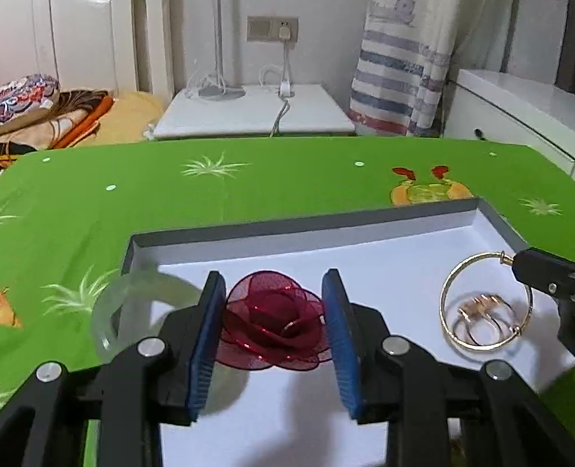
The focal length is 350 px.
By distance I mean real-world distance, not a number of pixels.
**Question:** Distance between point (111,52) and point (56,131) please
**Answer:** ~0.419 m.

**Question:** Is point (453,179) more in the foreground than point (423,240)?
**Answer:** No.

**Question:** Camera-to-point (538,315) range?
**Answer:** ~0.211 m.

**Question:** How far from point (538,315) is point (390,391)?
**Answer:** ~0.223 m.

**Question:** How far does the camera sit from point (56,131)?
**Answer:** ~0.748 m.

**Question:** From the camera, how far is point (427,444)?
**Answer:** ~0.049 m.

